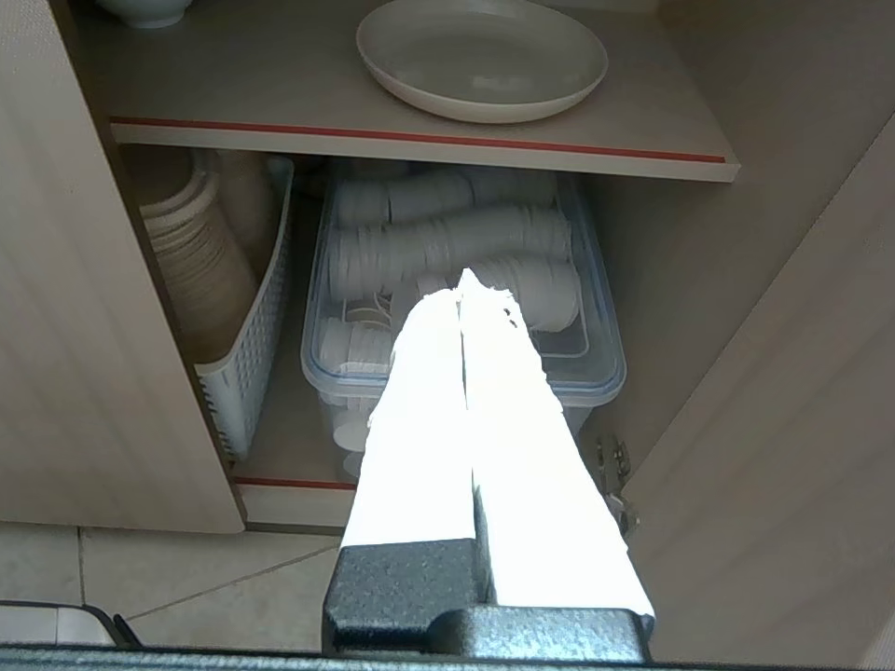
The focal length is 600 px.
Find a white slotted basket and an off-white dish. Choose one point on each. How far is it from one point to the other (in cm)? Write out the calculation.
White slotted basket: at (235, 378), depth ≈ 60.8 cm
Off-white dish: at (492, 61), depth ≈ 51.0 cm
Difference across the image ≈ 37.2 cm
Depth difference = 60.8 - 51.0 = 9.8 cm
Total distance = √(difference across the image² + depth difference²) = √(37.2² + 9.8²) = 38.5 cm
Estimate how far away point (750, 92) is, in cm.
42.2
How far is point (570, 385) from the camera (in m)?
0.537
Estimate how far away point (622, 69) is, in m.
0.517
